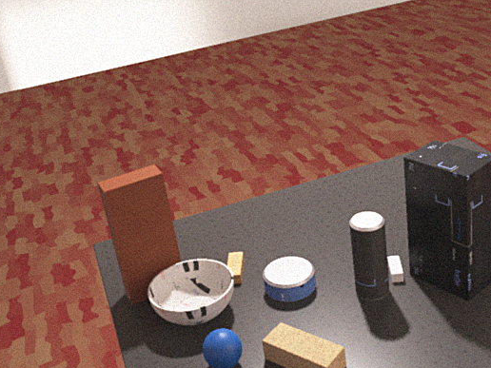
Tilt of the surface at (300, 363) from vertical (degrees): 0°
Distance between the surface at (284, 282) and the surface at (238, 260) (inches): 5.2 in
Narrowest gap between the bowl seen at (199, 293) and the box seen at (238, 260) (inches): 0.8 in
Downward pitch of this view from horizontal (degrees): 27°
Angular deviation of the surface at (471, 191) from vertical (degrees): 0°
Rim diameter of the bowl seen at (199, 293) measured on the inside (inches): 5.2 in
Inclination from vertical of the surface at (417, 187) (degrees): 0°
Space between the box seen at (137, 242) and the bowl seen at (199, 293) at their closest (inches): 0.5 in
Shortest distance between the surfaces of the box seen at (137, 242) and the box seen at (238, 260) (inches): 2.9 in
